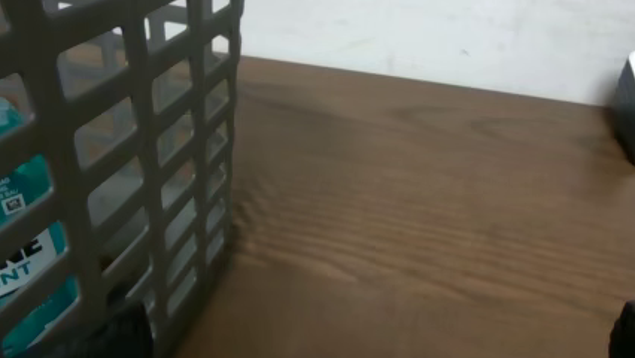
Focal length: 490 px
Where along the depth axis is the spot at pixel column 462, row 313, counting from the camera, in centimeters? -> 29.9 cm
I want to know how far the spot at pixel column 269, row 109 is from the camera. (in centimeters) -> 50.5 cm
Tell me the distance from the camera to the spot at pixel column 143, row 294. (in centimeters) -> 22.3 cm
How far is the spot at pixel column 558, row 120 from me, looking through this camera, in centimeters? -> 51.5 cm
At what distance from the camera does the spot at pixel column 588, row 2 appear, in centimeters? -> 49.2 cm
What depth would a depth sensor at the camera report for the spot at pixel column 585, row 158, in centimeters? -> 45.3 cm
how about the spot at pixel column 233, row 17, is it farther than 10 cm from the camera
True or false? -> True
